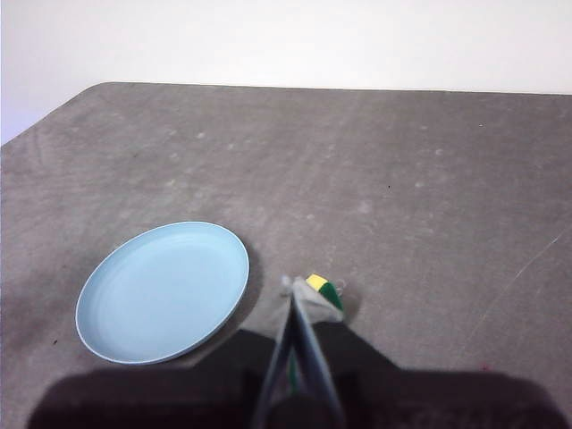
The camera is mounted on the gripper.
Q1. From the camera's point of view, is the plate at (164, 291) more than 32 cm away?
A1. Yep

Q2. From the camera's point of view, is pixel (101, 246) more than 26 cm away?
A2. Yep

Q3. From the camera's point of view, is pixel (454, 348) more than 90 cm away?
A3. Nope

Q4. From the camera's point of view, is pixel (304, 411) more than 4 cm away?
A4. Yep

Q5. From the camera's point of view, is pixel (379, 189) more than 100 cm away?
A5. Nope

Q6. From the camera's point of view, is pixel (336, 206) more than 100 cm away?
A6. Nope

